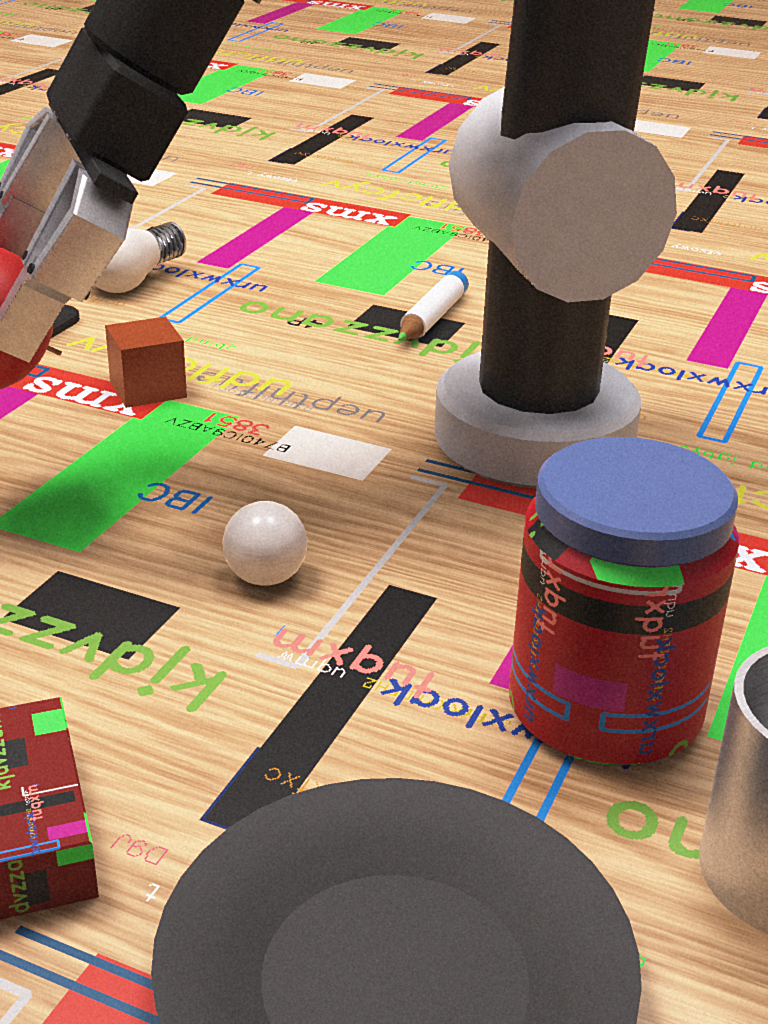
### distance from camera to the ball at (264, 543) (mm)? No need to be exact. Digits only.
614

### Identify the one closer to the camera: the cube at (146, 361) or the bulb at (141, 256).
cube

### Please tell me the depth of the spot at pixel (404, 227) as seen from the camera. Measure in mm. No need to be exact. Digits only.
1063

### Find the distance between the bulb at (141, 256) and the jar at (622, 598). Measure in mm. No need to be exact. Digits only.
536

